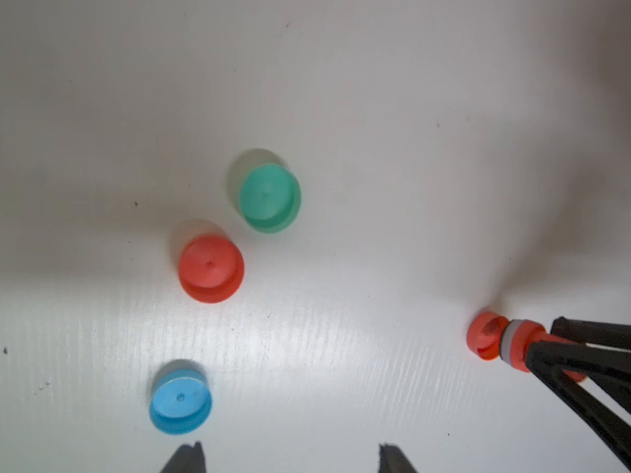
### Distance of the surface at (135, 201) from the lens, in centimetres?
13.1

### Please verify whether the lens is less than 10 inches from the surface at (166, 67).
yes

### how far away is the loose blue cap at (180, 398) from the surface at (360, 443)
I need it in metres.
0.109

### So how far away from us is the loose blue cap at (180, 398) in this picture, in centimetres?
14.8

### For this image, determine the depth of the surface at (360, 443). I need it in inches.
7.8

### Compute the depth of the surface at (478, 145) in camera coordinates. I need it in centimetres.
19.1

